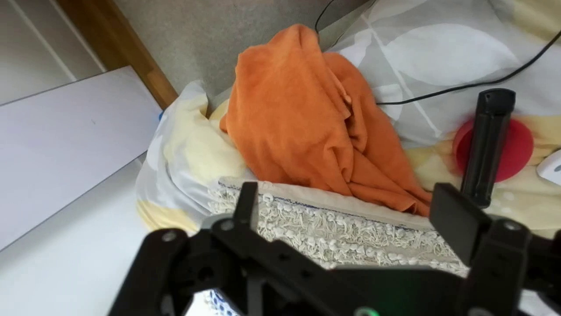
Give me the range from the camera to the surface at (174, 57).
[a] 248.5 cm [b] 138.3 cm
b
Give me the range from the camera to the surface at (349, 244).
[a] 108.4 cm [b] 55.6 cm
b
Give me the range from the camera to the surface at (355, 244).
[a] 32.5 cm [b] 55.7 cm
b
